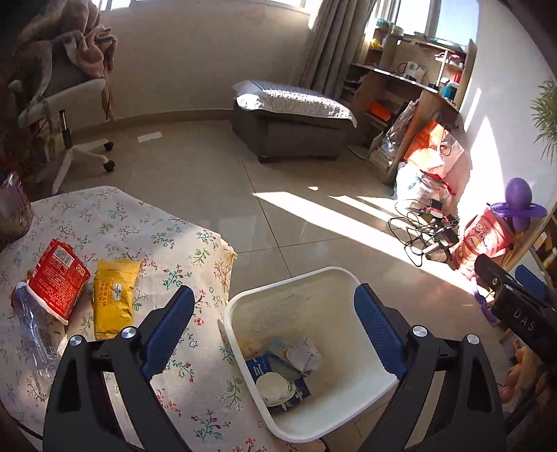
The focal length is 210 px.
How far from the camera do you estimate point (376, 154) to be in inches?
49.74

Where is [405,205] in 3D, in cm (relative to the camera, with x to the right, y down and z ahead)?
(74.5, -14.1, 105.6)

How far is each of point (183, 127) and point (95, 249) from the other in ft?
4.479

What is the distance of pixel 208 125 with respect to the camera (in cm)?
140.3

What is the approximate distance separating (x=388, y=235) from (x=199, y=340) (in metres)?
0.889

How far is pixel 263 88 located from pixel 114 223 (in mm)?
938

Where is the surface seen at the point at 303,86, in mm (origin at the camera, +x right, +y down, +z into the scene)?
(219, -1093, 1354)

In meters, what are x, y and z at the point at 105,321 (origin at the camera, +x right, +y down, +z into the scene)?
(-0.213, 0.114, 0.190)

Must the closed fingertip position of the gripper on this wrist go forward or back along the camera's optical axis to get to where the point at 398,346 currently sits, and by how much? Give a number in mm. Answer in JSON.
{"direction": "back", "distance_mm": 67}

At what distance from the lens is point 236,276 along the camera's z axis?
1.967 ft

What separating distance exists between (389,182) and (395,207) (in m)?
0.253

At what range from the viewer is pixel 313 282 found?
0.336 meters

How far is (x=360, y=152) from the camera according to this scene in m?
1.543

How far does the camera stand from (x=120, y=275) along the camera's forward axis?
0.235 meters

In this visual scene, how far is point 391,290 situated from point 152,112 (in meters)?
1.898

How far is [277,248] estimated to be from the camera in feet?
2.307

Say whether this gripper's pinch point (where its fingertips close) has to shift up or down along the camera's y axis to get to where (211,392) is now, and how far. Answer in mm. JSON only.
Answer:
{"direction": "down", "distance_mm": 139}

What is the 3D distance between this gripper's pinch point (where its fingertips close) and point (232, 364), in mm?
158

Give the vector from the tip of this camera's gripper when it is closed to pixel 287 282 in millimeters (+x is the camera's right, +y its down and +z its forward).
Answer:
(18, 41, 175)

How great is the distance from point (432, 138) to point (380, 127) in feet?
1.843

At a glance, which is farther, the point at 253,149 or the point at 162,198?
the point at 253,149

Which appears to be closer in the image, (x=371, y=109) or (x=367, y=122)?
(x=371, y=109)

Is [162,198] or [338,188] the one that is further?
[338,188]

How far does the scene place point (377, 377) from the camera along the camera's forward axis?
257 millimetres

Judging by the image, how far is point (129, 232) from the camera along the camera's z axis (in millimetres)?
323

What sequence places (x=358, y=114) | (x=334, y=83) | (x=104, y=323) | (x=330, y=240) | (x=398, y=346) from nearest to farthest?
(x=398, y=346) → (x=104, y=323) → (x=330, y=240) → (x=334, y=83) → (x=358, y=114)

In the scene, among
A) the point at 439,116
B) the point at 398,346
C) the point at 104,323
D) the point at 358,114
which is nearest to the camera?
the point at 398,346
